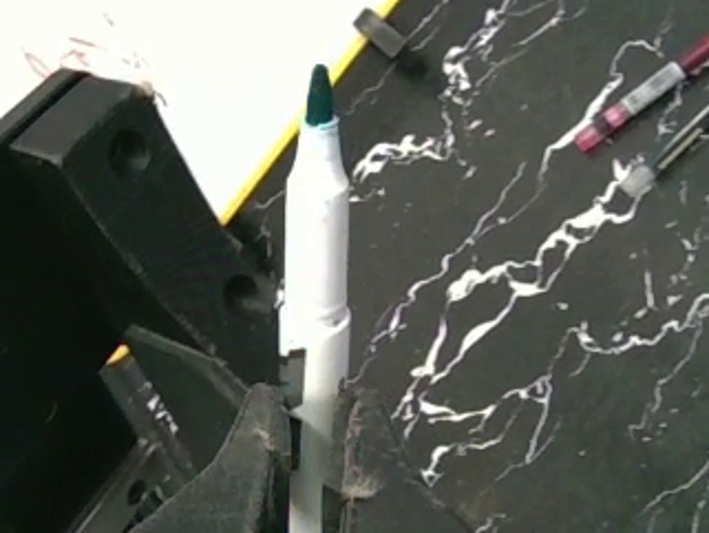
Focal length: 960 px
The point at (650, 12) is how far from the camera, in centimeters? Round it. 48 centimeters.
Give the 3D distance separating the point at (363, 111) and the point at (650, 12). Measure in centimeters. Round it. 17 centimeters.
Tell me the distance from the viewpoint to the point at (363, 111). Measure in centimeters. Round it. 57 centimeters.
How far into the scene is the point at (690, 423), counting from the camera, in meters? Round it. 0.40 meters.
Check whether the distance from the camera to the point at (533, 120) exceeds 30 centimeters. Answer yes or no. Yes.
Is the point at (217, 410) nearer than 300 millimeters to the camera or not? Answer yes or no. Yes.
